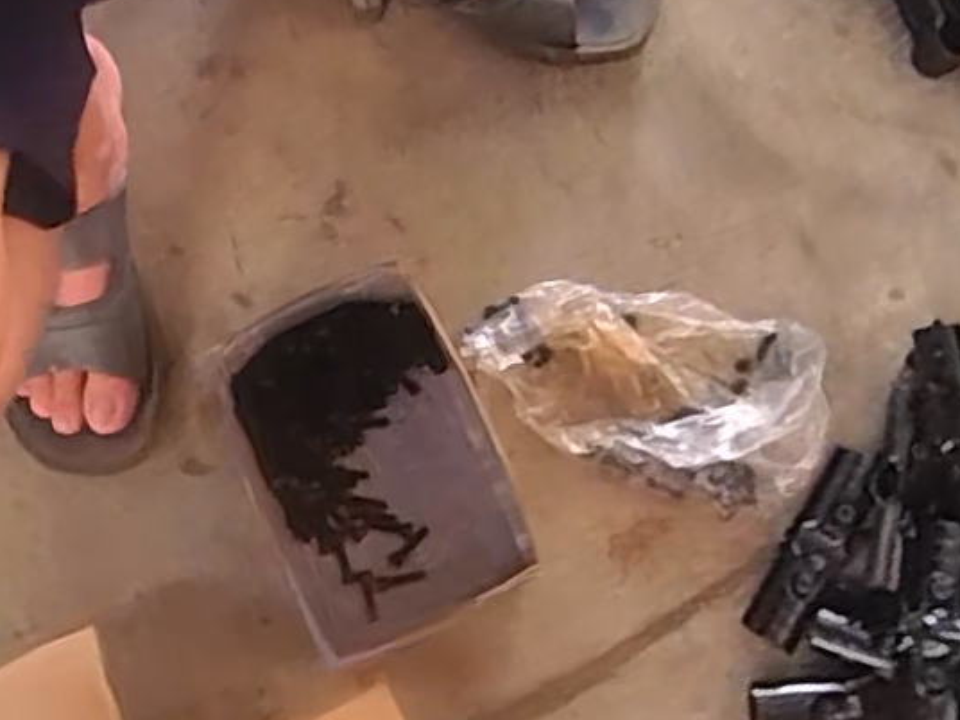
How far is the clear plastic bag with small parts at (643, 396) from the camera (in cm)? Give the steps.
Edge pixels: (459, 340), (827, 440)
Real span ≈ 23.8 cm
Span in pixels = √((827 - 459)² + (440 - 340)²) = 381 px
Focal length ≈ 1080 px
Depth = focal length × real span / span in pixels = 1080 × 23.8 / 381 = 67.5 cm
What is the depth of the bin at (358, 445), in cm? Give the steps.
Edge pixels: (301, 297), (437, 626)
Real span ≈ 21.4 cm
Span in pixels = √((437 - 301)² + (626 - 297)²) = 356 px
Depth = focal length × real span / span in pixels = 1080 × 21.4 / 356 = 64.9 cm
